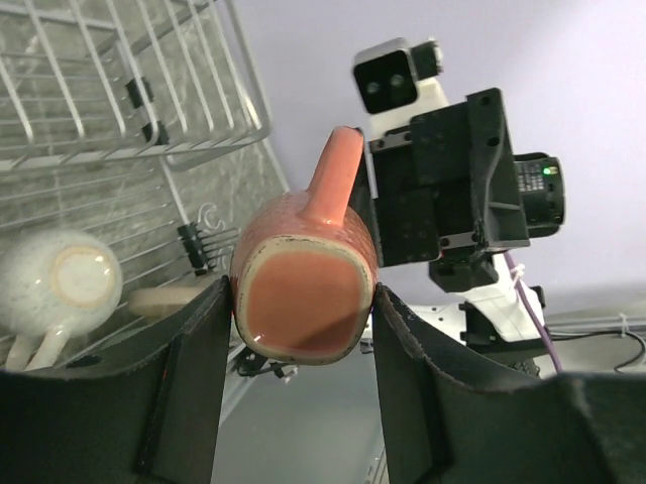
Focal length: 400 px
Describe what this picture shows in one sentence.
A black gripper holds a pinkish-orange mug with its base facing the camera, beside a white wire rack with a pale mug, while another robot arm is visible on the right.
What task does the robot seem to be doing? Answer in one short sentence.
It seems to be moving a mug to or from a dish rack.
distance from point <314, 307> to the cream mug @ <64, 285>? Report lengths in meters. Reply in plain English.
As the crow flies, point <314, 307> to the cream mug @ <64, 285> is 0.282 m.
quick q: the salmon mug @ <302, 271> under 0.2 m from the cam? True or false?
true
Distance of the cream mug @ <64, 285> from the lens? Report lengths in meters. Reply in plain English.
In this image, the depth of the cream mug @ <64, 285> is roughly 0.319 m.
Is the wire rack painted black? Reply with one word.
No
